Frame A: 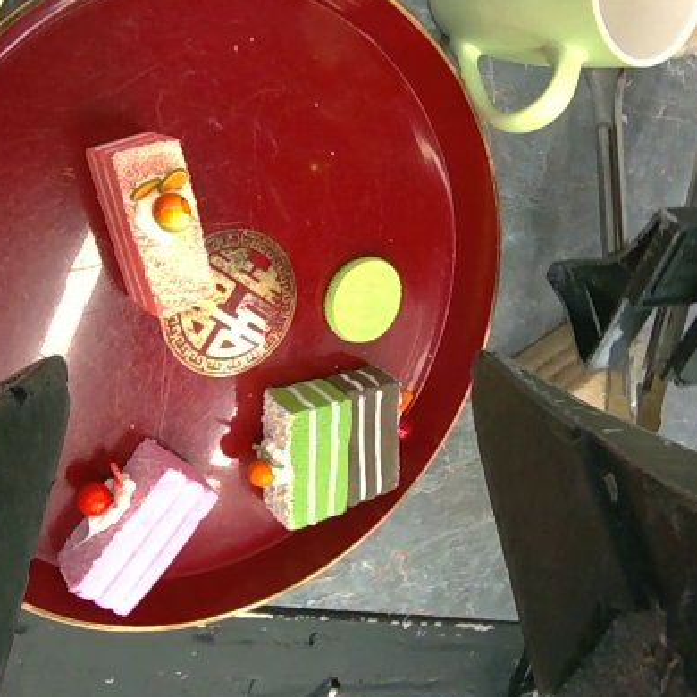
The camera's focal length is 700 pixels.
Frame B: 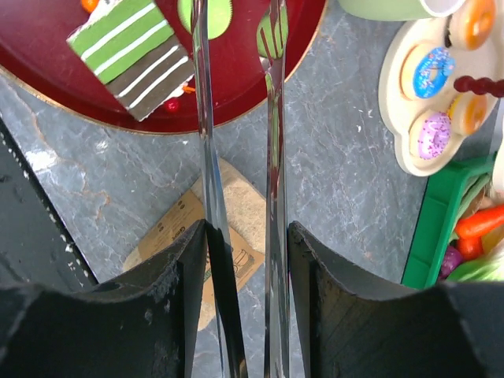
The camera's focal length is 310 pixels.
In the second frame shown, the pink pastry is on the right.
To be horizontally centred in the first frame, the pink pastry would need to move right.
